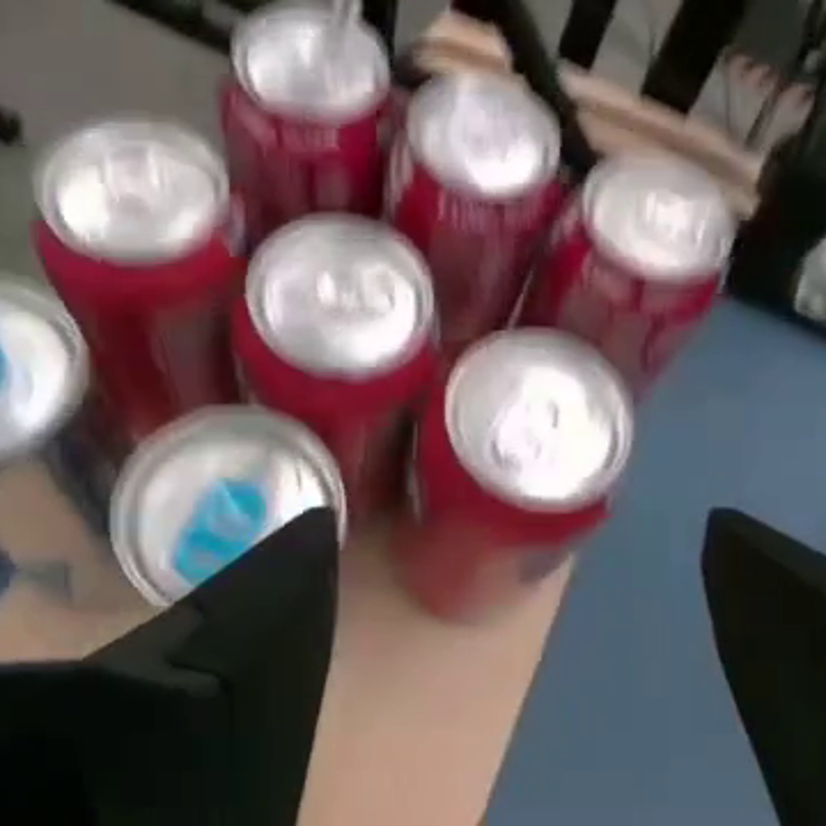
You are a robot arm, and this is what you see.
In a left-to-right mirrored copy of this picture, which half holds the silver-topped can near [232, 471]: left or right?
right

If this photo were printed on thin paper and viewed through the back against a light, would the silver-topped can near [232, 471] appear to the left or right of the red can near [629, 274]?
right

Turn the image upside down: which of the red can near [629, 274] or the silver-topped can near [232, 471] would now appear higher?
the silver-topped can

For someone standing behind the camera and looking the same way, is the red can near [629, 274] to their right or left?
right

